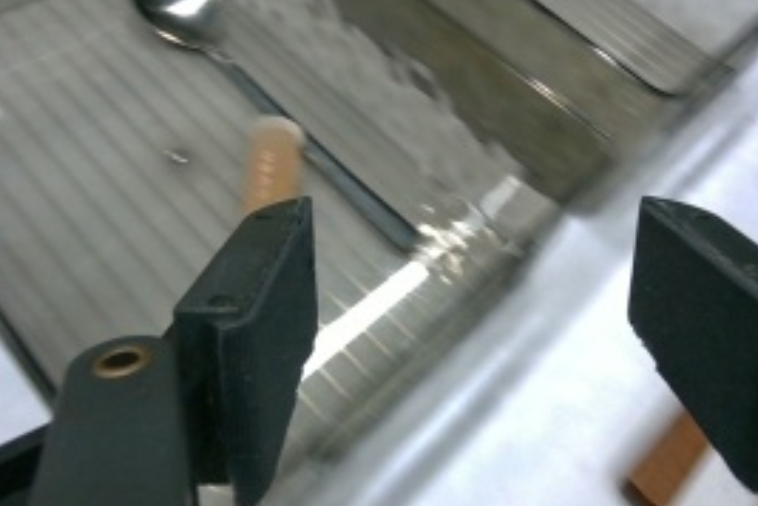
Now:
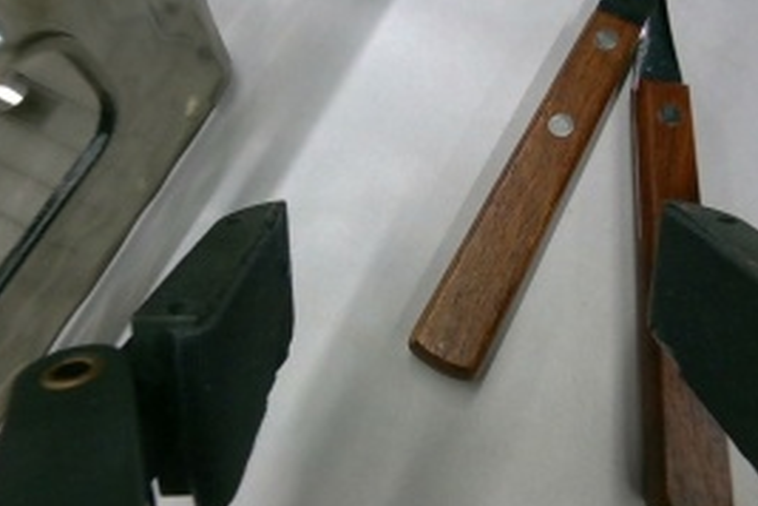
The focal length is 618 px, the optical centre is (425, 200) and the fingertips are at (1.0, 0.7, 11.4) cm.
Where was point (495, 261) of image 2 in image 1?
[687, 445]
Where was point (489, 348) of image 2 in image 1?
[672, 496]
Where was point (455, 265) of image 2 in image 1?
[662, 444]
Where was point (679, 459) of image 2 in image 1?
out of view
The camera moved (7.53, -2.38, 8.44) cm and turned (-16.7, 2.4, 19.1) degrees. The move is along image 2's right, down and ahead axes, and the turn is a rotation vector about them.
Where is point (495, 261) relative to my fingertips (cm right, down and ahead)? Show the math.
Same point in image 1: (687, 445)
Lens distortion: small
Without the rotation = (687, 445) rotated by (16.7, -2.4, -19.1) degrees = (678, 168)
Shift in x = 678 - 495 = 183 px
Pixels from centre = 678 - 425 = 253 px
Depth = (focal length * move right - pixels from centre * move ahead) / shift = (618 * 7.53 - 253 * 8.44) / 183 = (4653.54 - 2135.32) / 183 = 2518.22 / 183 = 13.8 cm
Right of the camera = (x - centre x) * depth / focal length = (495 - 425) * 13.8 / 618 = 1.6 cm
Down from the camera = (y - centre y) * depth / focal length = (261 - 200) * 13.8 / 618 = 1.4 cm
From the fingertips = (right, down, depth) - fingertips = (1.6, 1.4, 13.8) - (1.0, 0.7, 11.4) = (0.6, 0.7, 2.4) cm
Would closing now pinch that exact spot? no
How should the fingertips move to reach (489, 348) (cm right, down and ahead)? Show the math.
Same point in image 1: (672, 496)
Lens distortion: small
Without the rotation = (672, 496) rotated by (16.7, -2.4, -19.1) degrees = (674, 215)
Shift in x = 674 - 489 = 185 px
Pixels from centre = 674 - 425 = 249 px
Depth = (focal length * move right - pixels from centre * move ahead) / shift = (618 * 7.53 - 249 * 8.44) / 185 = (4653.54 - 2101.56) / 185 = 2551.98 / 185 = 13.8 cm
Right of the camera = (x - centre x) * depth / focal length = (489 - 425) * 13.8 / 618 = 1.4 cm
Down from the camera = (y - centre y) * depth / focal length = (348 - 200) * 13.8 / 618 = 3.3 cm
From the fingertips = (right, down, depth) - fingertips = (1.4, 3.3, 13.8) - (1.0, 0.7, 11.4) = (0.4, 2.6, 2.4) cm
Would closing now pinch that exact spot? no
